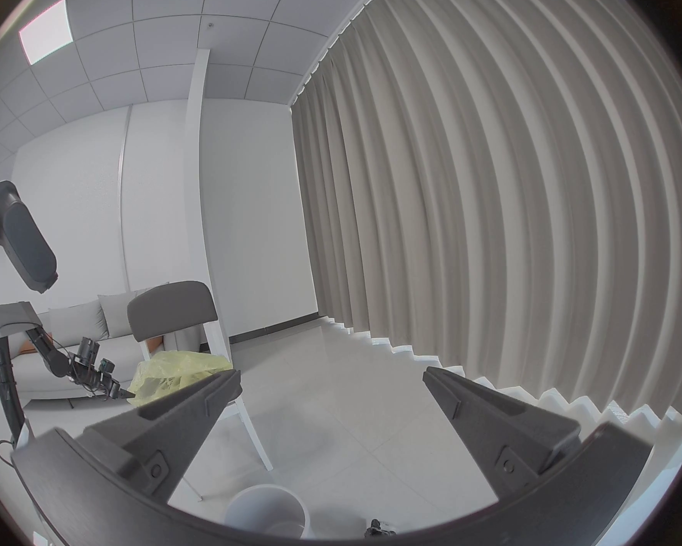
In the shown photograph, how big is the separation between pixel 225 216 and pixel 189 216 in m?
0.753

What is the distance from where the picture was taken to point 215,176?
1.775 m

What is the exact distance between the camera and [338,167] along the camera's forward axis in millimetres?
1625

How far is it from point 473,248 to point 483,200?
9.04 inches

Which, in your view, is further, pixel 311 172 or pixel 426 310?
pixel 311 172

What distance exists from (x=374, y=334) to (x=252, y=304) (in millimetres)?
1332

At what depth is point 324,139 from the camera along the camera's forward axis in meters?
1.719

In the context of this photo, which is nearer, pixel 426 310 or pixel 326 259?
pixel 426 310

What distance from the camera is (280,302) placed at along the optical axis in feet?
7.341

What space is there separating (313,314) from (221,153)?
7.235ft

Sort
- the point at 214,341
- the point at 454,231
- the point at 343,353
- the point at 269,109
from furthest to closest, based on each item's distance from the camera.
1. the point at 269,109
2. the point at 343,353
3. the point at 214,341
4. the point at 454,231

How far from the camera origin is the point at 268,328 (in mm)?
2167

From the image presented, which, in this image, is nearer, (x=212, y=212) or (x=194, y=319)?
(x=194, y=319)

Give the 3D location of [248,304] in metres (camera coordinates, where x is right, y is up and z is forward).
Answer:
(-1.012, -0.350, 2.036)

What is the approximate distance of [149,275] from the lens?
1.307m

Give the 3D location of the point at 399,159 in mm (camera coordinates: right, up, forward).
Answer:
(368, 698, 1114)

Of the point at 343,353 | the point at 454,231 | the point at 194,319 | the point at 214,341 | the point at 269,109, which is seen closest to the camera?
the point at 194,319

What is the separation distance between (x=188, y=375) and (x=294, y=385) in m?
0.873

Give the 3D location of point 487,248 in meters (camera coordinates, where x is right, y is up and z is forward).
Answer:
(0.690, 0.115, 0.818)

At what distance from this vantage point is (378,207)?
4.336 feet

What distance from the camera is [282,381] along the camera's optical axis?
1255 millimetres

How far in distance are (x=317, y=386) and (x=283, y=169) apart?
7.526 ft

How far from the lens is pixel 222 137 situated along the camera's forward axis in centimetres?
176.0
